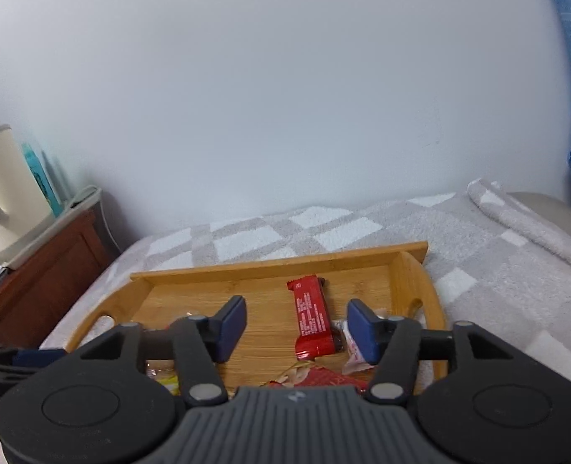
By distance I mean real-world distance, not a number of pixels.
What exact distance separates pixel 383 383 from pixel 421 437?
0.061ft

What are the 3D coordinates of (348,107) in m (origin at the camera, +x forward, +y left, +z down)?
(0.445, -0.096, -0.191)

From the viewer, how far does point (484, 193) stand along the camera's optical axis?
1.219 feet

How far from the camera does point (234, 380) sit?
23.0 cm

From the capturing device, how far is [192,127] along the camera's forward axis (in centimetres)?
51.9

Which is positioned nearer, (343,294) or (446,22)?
(343,294)

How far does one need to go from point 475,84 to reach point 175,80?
0.495 m

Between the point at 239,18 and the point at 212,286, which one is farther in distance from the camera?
the point at 239,18

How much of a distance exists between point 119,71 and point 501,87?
0.675m

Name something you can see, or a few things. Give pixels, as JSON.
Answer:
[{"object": "cream kettle", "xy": [5, 195]}]

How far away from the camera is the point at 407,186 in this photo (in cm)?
48.9

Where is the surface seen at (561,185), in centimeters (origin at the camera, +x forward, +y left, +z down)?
(39.6, -50.2, -8.4)

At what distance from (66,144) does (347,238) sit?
0.694 metres

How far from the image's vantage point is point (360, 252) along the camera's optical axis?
12.10 inches

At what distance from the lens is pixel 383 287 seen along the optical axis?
0.277 metres

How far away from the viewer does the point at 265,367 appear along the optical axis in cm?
23.5

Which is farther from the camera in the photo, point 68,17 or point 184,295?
point 68,17

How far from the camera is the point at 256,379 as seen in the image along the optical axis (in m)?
0.226
